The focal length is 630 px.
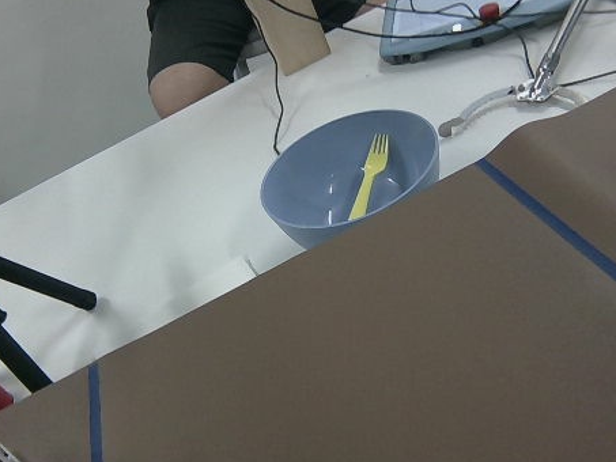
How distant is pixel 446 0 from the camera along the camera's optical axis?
3.372 feet

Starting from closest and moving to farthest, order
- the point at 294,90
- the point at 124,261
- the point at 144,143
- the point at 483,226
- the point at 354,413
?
the point at 354,413, the point at 483,226, the point at 124,261, the point at 294,90, the point at 144,143

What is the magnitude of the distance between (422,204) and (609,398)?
237 millimetres

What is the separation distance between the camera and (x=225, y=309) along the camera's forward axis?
560 mm

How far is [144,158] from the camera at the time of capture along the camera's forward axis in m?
1.087

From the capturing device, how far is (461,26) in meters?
0.942

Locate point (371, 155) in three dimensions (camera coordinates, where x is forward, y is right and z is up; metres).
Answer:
(0.731, 0.073, 0.087)

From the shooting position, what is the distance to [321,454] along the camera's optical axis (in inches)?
16.52

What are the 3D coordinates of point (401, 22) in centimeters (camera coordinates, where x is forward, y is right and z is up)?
(103.3, 15.2, 34.0)

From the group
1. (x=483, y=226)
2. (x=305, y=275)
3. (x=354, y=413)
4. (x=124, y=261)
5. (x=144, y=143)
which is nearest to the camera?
(x=354, y=413)

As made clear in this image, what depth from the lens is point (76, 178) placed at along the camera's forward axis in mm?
1129

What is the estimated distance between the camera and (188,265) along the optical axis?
804mm

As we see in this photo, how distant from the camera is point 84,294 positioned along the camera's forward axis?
798mm

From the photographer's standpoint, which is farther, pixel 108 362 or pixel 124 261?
pixel 124 261

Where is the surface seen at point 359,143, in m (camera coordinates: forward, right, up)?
(0.738, 0.060, 0.102)

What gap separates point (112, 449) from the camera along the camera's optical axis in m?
0.489

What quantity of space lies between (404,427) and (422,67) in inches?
26.26

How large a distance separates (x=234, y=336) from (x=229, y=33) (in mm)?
941

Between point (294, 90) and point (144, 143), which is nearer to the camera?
point (294, 90)

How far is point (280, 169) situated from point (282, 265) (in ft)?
0.567

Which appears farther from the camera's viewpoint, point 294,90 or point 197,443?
point 294,90

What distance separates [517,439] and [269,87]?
33.17 inches

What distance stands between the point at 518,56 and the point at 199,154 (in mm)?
500
